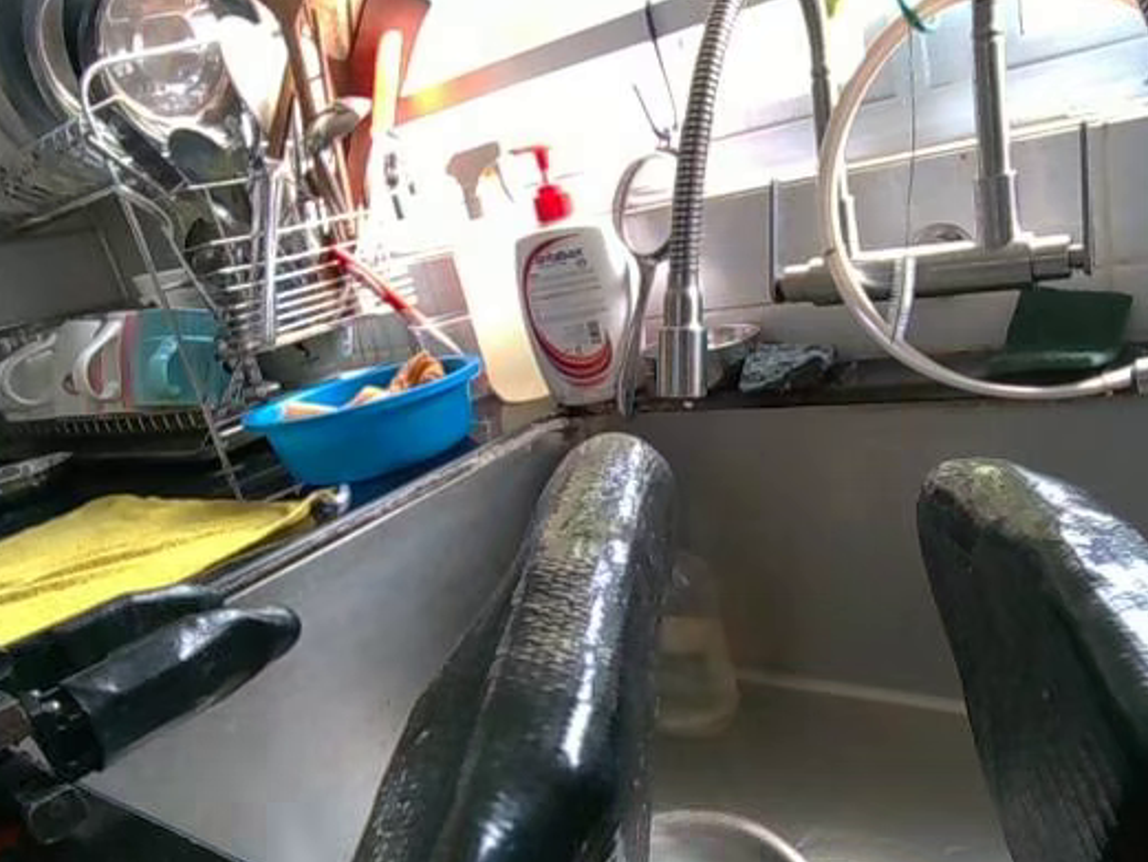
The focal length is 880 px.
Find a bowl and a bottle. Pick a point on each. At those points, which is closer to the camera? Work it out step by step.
Bowl: at (397, 431), depth ≈ 57.7 cm
Bottle: at (574, 265), depth ≈ 63.6 cm
Depths: 57.7 < 63.6
Closer: bowl
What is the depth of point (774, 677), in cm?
66.4
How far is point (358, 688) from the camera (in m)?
0.515
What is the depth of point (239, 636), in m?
0.289
